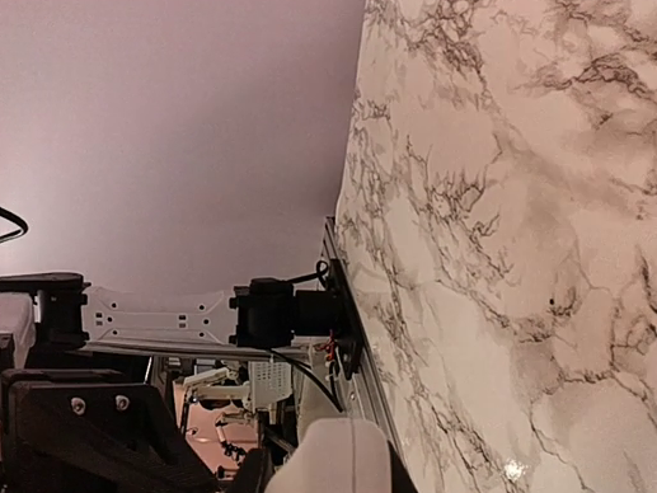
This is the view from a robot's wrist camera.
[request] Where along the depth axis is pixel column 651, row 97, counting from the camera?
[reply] Approx. 12.4 cm.
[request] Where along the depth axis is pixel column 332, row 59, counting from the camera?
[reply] Approx. 62.3 cm.
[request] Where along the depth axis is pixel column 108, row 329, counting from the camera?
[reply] Approx. 47.0 cm.
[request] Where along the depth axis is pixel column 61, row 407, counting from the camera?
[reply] Approx. 12.9 cm.
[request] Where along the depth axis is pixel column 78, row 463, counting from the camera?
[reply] Approx. 12.1 cm.
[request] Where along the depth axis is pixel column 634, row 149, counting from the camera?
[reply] Approx. 13.4 cm.
